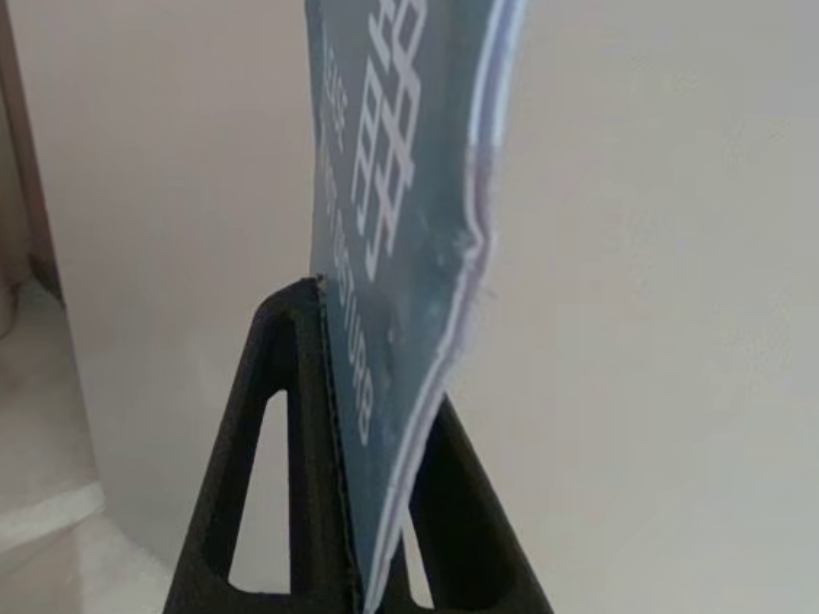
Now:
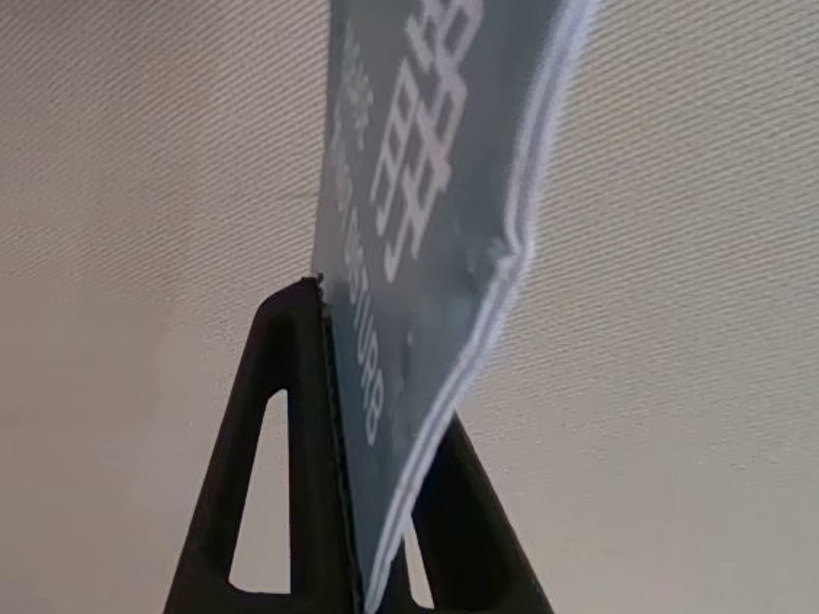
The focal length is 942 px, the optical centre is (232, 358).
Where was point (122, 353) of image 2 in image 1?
out of view
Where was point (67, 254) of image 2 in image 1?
out of view
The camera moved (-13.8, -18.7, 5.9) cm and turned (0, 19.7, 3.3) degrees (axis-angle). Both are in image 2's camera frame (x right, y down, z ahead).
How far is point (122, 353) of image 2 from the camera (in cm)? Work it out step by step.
In image 1: out of view, so can't triangulate
Depth ≈ 30.3 cm
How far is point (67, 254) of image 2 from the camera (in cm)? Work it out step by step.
In image 1: out of view, so can't triangulate
Depth ≈ 28.4 cm
